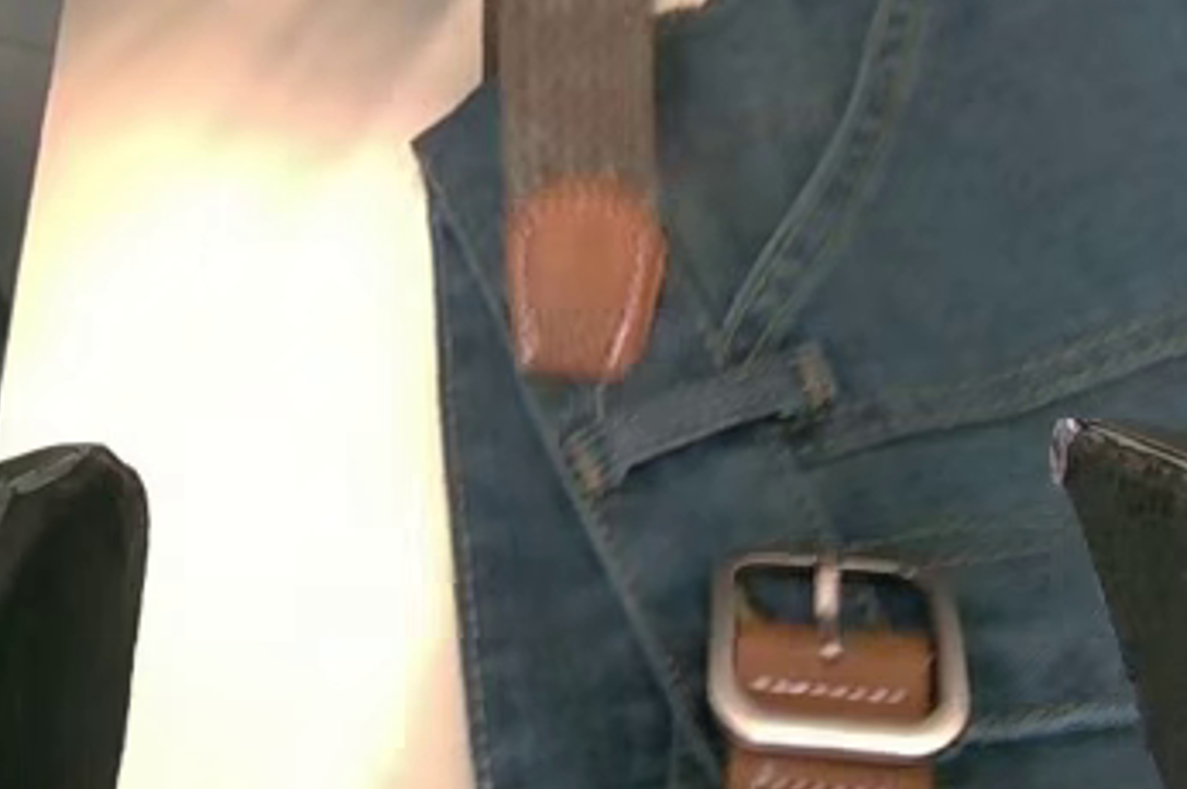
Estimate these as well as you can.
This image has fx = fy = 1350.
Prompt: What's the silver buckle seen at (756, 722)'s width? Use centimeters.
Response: approximately 4.1cm

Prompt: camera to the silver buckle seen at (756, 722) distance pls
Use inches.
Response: approximately 8.6in

